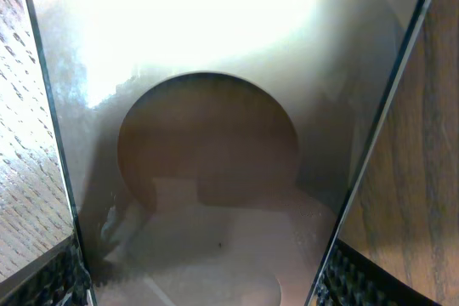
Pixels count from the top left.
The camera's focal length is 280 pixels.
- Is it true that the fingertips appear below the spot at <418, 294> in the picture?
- No
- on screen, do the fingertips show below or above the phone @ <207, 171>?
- Below
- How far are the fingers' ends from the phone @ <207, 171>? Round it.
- Approximately 3 cm
